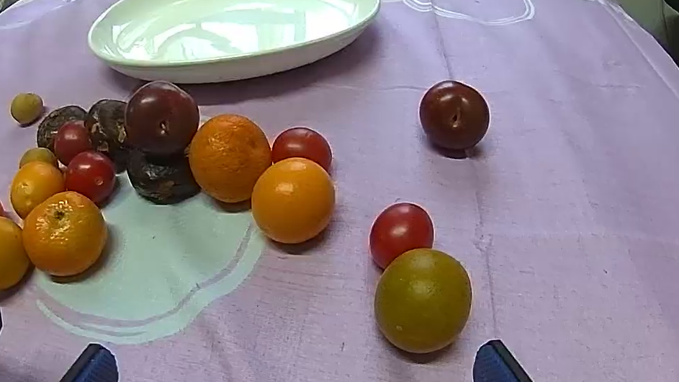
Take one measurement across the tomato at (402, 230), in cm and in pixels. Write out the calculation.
Actual size ≈ 2.9 cm
Edges: (369, 246), (430, 217)
Size in the image = √((430 - 369)² + (246 - 217)²) = 68 px
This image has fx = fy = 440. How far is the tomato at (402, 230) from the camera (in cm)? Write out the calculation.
Distance from the camera = focal length × actual size / size in the image = 440 × 2.9 / 68 = 18.8 cm
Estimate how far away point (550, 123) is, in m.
0.259
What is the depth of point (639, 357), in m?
0.146
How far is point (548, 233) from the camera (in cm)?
19.9
